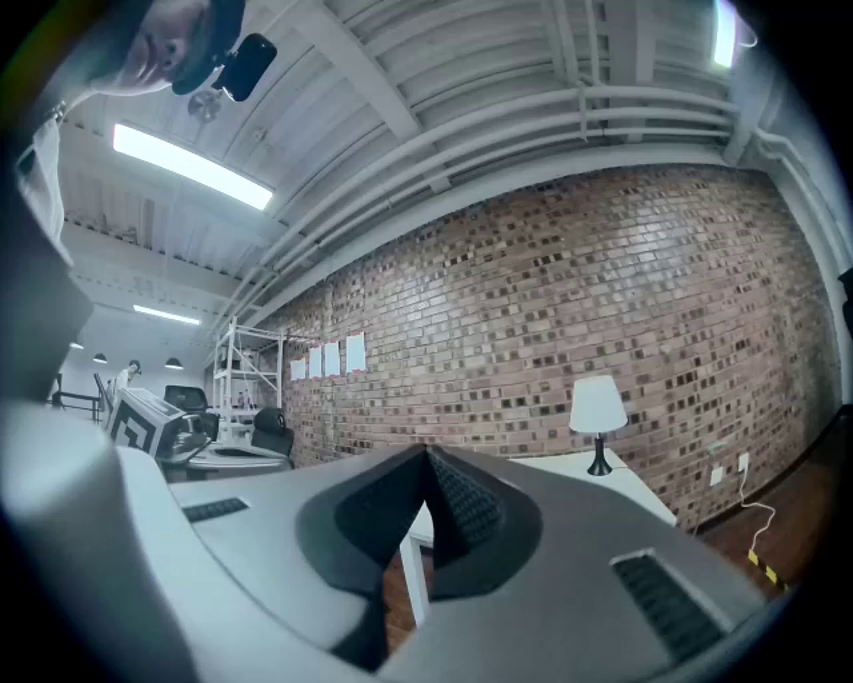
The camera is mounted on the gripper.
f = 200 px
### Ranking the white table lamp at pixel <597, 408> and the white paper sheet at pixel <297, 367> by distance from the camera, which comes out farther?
The white paper sheet, it's more distant.

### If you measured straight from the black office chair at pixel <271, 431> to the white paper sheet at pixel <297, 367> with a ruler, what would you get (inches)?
36.4 inches

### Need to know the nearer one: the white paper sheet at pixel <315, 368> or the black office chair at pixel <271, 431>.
I'd say the black office chair.

